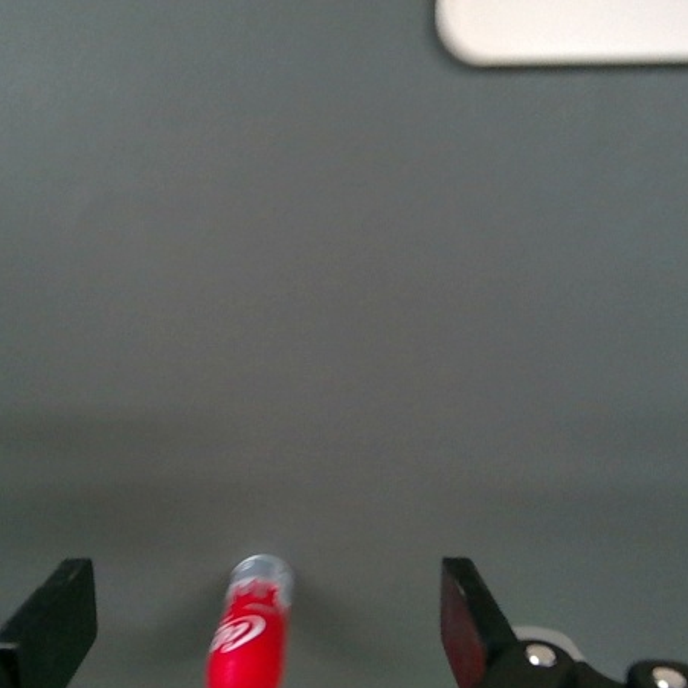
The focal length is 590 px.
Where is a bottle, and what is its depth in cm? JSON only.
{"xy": [246, 662], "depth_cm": 38.6}
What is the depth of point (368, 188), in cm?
41.9
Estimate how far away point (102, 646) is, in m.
0.525
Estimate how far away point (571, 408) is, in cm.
45.6
